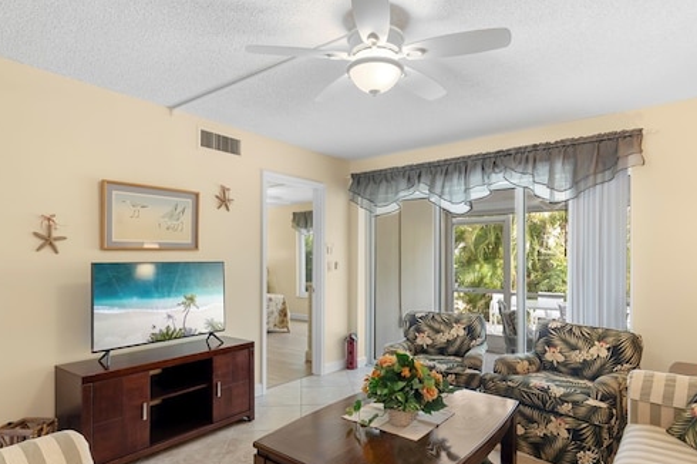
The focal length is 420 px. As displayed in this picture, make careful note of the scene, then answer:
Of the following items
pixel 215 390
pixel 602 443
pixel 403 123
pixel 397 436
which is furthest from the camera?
pixel 403 123

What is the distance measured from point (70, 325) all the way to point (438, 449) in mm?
2520

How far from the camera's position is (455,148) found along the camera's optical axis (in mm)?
4429

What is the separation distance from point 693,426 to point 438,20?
7.53ft

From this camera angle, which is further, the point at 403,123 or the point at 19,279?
the point at 403,123

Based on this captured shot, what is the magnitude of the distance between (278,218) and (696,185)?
23.8 feet

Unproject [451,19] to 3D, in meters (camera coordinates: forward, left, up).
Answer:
(2.14, -0.51, 1.05)

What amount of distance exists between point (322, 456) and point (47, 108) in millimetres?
2760

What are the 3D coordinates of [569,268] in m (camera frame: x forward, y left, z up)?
(3.69, -1.94, -0.32)

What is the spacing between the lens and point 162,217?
3.37 m

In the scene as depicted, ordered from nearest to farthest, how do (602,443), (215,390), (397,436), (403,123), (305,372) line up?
1. (397,436)
2. (602,443)
3. (215,390)
4. (403,123)
5. (305,372)

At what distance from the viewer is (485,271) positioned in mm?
4330

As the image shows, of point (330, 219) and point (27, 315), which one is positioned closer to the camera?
point (27, 315)

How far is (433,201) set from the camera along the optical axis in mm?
4494

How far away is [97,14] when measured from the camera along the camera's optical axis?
2123 mm

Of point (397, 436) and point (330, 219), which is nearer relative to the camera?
point (397, 436)

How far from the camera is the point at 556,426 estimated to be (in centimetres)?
263

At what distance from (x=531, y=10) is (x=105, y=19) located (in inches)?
82.5

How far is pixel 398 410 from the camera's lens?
78.0 inches

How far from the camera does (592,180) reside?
3485 mm

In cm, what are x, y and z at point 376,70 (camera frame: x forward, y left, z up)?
(197, -13, 74)

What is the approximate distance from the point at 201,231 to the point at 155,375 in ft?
3.99

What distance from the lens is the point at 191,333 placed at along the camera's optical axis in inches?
126
